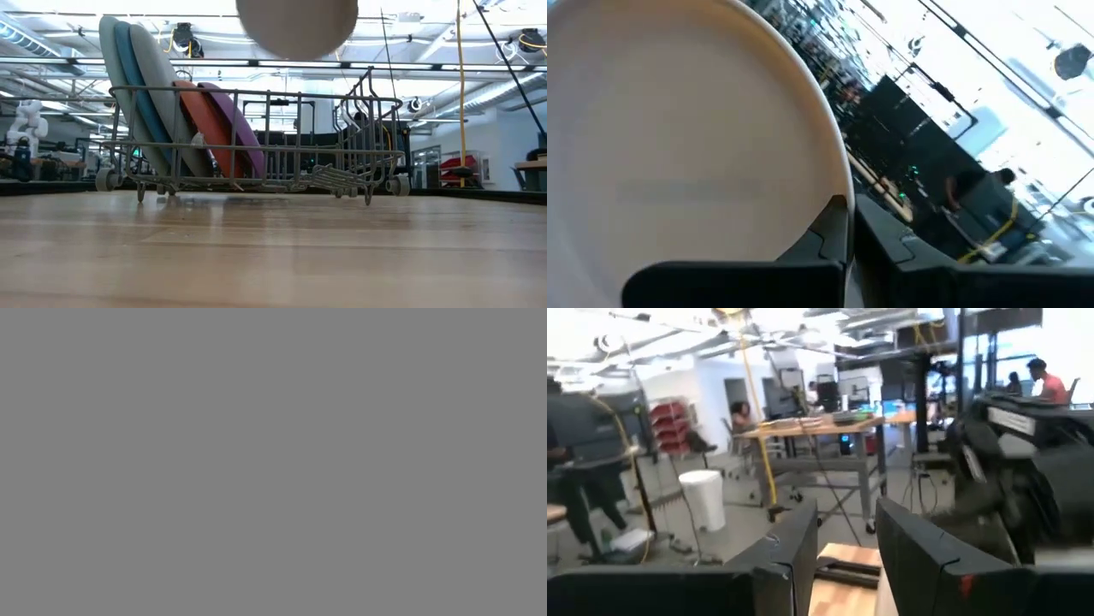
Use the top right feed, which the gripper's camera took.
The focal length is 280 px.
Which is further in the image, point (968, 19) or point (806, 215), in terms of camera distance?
point (968, 19)

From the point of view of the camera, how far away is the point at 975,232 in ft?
8.084

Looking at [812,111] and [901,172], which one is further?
[901,172]

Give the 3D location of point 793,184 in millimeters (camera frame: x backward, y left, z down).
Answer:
(-123, 13, 13)

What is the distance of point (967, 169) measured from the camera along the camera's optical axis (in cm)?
277.4

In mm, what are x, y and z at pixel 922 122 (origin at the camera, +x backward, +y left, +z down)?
(-2876, -1044, -339)

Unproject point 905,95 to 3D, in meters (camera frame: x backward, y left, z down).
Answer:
(-2.916, -0.877, -0.633)

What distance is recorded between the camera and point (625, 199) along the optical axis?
138 millimetres

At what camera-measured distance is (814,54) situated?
10.547ft

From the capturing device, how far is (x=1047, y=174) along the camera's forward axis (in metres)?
2.799

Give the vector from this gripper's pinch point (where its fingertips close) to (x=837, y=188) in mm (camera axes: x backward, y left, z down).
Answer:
(-3, 5, -5)

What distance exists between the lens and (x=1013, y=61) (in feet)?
9.098

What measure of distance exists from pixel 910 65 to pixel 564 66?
3.189 meters

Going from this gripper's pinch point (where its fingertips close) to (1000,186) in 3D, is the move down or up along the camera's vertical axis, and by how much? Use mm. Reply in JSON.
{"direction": "down", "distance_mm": 255}

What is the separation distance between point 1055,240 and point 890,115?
2130 mm

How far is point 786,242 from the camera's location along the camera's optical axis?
0.124 m

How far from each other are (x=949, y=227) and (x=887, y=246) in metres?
2.907

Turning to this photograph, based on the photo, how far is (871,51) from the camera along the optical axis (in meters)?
3.080

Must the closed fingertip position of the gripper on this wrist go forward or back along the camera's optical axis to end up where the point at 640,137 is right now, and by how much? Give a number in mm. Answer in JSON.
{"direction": "forward", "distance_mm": 25}

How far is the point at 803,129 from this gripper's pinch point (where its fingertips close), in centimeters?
3.6

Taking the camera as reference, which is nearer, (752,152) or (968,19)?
(752,152)

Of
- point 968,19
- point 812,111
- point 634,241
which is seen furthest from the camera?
point 968,19

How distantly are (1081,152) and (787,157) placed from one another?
12.055 feet

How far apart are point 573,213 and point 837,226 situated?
14.6cm

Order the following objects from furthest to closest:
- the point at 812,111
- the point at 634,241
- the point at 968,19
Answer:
the point at 968,19, the point at 634,241, the point at 812,111

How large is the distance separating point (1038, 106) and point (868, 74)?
1.753 meters

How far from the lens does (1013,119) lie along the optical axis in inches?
110.78
